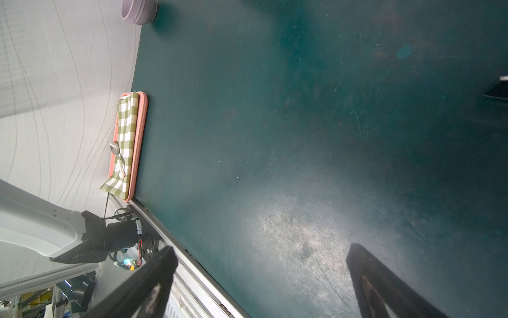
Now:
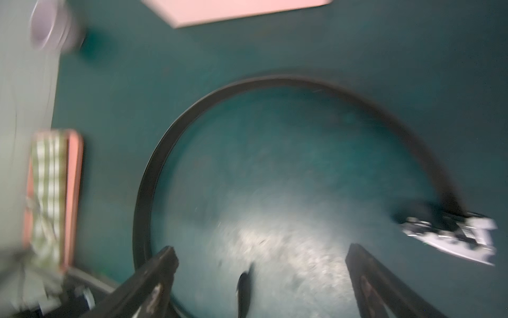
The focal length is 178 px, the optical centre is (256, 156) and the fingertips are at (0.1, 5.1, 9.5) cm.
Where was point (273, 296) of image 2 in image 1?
[280, 261]
